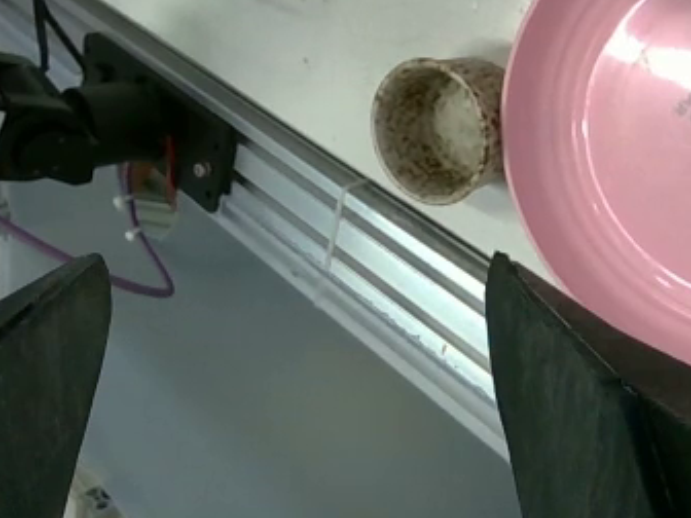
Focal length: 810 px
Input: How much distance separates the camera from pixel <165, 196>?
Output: The depth is 63.7 cm.
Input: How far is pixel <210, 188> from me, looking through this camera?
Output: 58.1 cm from the camera.
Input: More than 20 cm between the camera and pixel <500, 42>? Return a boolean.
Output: true
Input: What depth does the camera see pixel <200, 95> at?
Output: Roughly 56.7 cm.
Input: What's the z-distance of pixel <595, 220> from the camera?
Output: I'd estimate 37.3 cm.
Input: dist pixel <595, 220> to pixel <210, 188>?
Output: Roughly 29.9 cm in a straight line.
